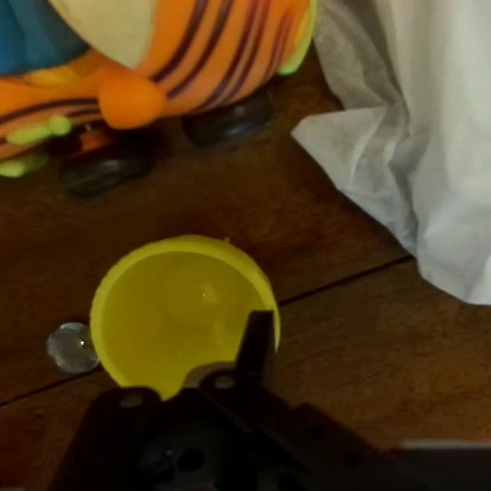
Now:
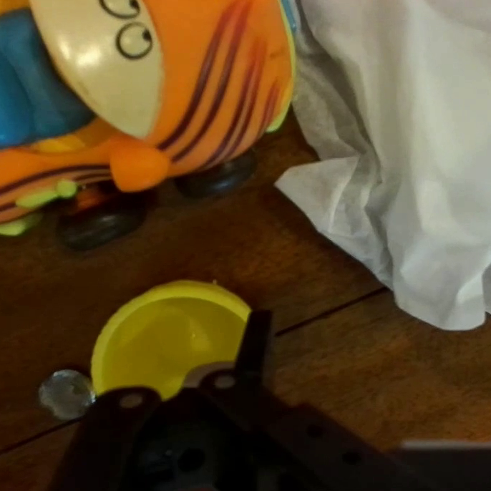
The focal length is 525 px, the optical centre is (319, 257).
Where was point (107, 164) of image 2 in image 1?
[96, 97]
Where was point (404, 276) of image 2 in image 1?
[428, 243]
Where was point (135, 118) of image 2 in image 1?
[125, 44]
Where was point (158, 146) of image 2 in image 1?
[151, 78]
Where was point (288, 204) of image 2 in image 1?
[306, 158]
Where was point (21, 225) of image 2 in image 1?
[19, 166]
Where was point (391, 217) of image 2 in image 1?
[418, 176]
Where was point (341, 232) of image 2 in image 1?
[361, 190]
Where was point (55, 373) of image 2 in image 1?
[62, 326]
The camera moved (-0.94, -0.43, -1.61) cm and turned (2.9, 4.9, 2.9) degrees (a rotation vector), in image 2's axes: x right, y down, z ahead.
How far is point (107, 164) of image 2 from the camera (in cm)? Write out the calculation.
Match in image 1: (96, 97)
Lens distortion: small
With the camera's turn undone = (96, 97) rotated by (-2.9, -4.9, -2.9) degrees = (37, 132)
Shift in x = 37 - 107 = -70 px
Pixels from centre = 37 - 319 = -282 px
Depth = (focal length * move right - pixels from centre * move ahead) / shift = (525 * (-0.94) - (-282) * (-1.61)) / (-70) = (-493.5 - 454.02) / (-70) = -947.52 / (-70) = 13.5 cm
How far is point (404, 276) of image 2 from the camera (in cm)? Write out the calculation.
Match in image 1: (428, 243)
Lens distortion: small
With the camera's turn undone = (428, 243) rotated by (-2.9, -4.9, -2.9) degrees = (382, 265)
Shift in x = 382 - 404 = -22 px
Pixels from centre = 382 - 319 = 63 px
Depth = (focal length * move right - pixels from centre * move ahead) / shift = (525 * (-0.94) - 63 * (-1.61)) / (-22) = (-493.5 - (-101.43)) / (-22) = -392.07 / (-22) = 17.8 cm
